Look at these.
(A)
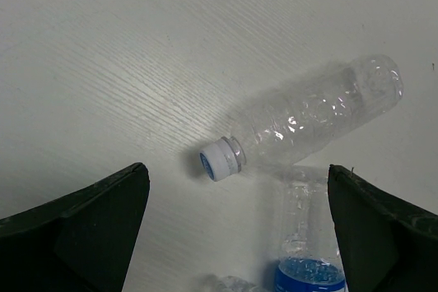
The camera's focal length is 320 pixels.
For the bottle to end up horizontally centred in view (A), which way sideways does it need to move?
left
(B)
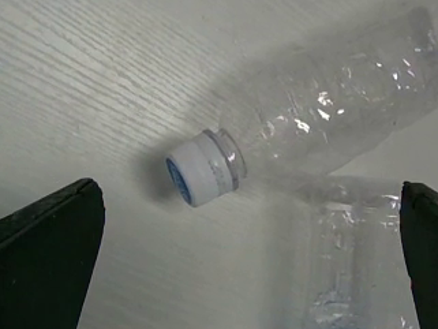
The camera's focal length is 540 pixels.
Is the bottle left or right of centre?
right
